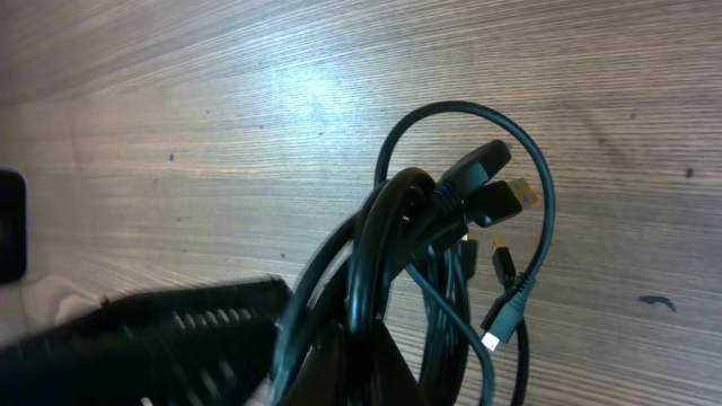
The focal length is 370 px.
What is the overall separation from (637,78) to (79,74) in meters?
0.604

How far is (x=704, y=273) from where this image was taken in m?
0.216

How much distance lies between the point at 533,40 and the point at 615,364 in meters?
0.225

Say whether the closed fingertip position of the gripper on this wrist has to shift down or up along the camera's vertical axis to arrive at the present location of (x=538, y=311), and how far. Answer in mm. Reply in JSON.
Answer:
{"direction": "down", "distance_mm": 44}

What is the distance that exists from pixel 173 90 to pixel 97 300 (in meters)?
0.359

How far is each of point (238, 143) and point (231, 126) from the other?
19 millimetres

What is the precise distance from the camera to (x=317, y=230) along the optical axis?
1.115 feet

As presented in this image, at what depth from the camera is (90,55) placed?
46.2 centimetres

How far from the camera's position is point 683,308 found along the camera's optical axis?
223mm

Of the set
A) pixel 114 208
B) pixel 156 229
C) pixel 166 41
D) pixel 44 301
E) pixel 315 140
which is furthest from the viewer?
pixel 44 301

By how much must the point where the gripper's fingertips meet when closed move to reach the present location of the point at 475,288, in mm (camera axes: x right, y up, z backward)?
(91, -31, -186)

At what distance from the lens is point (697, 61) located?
0.204 m

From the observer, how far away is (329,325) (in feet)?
0.284

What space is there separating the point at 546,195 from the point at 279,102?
0.778ft

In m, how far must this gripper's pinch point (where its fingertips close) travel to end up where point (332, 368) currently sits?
0.029

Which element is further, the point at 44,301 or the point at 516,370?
the point at 44,301

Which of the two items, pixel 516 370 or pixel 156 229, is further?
pixel 156 229

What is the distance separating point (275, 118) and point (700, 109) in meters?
0.305

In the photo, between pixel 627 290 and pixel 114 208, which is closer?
pixel 627 290

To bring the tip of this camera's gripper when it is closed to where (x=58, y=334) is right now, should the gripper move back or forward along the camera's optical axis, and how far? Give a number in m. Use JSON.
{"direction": "forward", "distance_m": 0.035}

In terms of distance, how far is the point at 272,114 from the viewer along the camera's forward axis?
1.128 ft

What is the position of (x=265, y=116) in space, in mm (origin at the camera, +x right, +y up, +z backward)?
(-87, 81, -348)

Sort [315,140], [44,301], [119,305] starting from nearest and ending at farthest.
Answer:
[119,305] < [315,140] < [44,301]

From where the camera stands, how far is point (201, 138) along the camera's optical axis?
39.2 centimetres

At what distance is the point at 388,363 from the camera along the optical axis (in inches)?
2.68

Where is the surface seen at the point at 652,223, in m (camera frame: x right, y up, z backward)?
(0.183, -0.013, -0.224)

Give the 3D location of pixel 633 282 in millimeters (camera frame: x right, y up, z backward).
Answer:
(178, -52, -233)
